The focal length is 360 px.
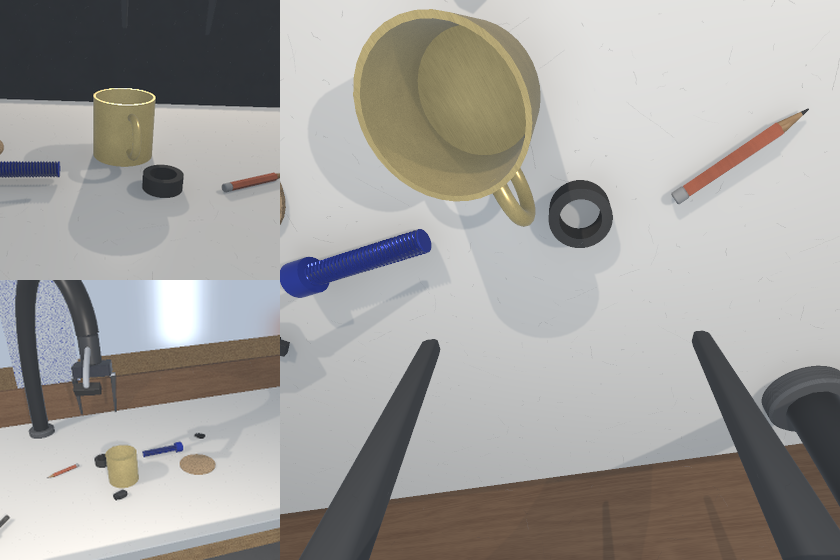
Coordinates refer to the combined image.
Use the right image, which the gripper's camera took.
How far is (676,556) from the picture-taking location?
441 millimetres

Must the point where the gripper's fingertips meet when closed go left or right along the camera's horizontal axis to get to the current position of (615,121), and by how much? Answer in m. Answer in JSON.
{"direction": "right", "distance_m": 0.036}

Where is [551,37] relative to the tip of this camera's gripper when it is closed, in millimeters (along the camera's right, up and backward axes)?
(-7, 170, -99)

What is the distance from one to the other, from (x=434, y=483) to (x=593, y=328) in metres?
0.363

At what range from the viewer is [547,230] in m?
0.295

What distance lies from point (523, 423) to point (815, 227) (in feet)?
1.189

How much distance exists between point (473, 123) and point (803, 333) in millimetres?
356

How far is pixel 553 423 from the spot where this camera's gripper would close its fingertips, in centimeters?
35.1

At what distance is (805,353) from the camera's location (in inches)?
14.64

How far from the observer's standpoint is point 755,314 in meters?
0.343

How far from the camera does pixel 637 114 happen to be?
24.6 centimetres

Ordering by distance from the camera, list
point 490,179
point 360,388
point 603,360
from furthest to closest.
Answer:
point 360,388
point 603,360
point 490,179

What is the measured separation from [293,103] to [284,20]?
0.047 meters

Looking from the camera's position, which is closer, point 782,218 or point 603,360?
point 782,218

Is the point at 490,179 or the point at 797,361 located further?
the point at 797,361

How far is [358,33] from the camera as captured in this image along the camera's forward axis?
0.221m

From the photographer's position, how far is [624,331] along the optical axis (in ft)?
1.167

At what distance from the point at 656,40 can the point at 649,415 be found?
374mm

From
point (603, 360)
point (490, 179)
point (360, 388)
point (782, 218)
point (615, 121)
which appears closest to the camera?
point (490, 179)

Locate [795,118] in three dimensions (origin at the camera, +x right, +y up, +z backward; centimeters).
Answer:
(15.6, 10.7, -24.0)

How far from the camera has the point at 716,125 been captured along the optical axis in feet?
0.820

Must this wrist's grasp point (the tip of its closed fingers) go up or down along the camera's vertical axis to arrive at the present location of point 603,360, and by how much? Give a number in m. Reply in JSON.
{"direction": "down", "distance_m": 0.064}

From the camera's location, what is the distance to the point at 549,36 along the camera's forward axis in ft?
0.728

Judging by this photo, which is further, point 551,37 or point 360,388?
point 360,388

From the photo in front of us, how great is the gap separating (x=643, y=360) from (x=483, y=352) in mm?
166

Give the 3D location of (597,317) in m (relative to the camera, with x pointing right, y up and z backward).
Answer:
(0.036, -0.036, -0.346)

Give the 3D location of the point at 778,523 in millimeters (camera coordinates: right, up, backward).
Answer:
(45, -51, -75)
